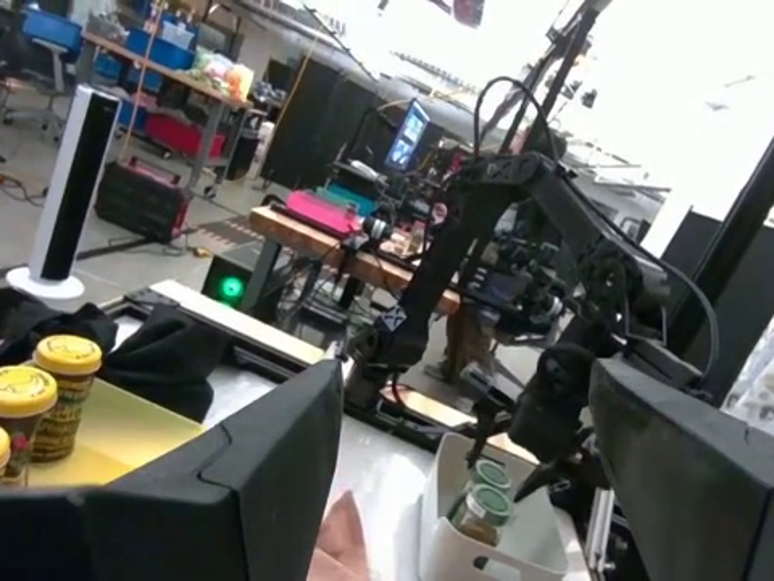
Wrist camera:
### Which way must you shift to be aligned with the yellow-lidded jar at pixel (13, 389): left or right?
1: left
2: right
1: left

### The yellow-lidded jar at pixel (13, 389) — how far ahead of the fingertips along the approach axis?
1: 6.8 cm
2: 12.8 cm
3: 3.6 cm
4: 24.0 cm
4: 24.0 cm

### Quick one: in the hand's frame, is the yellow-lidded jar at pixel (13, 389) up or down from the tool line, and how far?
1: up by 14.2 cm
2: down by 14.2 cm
2: down by 14.2 cm

